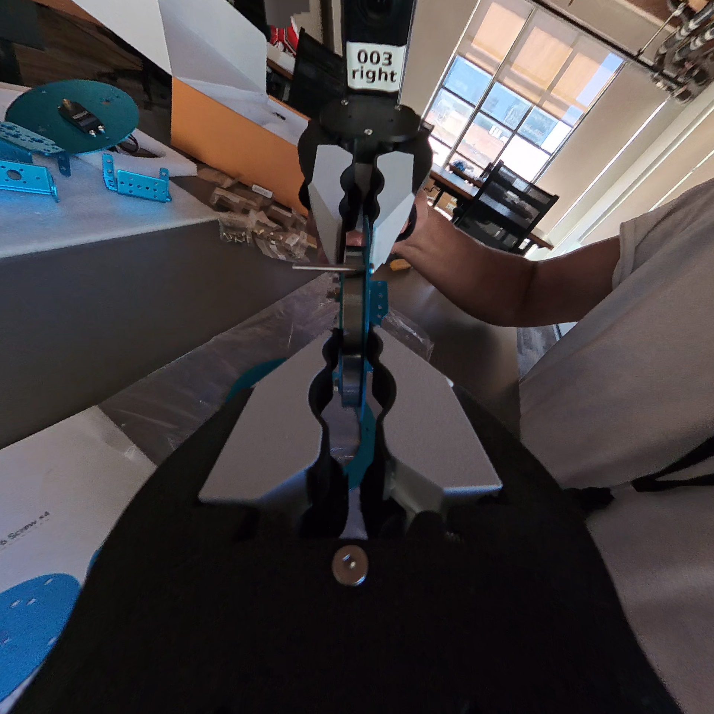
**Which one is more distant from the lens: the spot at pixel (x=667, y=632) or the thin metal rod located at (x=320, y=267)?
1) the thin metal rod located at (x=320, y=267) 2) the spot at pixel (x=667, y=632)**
2)

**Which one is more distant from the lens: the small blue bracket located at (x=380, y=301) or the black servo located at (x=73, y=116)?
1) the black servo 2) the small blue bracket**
1)

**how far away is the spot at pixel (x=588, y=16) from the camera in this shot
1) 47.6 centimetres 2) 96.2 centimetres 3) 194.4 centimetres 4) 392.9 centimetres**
4)

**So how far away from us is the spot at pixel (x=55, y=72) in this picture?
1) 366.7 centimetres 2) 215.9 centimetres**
2)

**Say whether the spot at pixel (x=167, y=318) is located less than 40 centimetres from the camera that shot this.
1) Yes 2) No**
1)

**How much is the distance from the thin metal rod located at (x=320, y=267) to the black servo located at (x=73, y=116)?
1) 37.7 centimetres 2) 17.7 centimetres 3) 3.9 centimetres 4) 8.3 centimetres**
1)

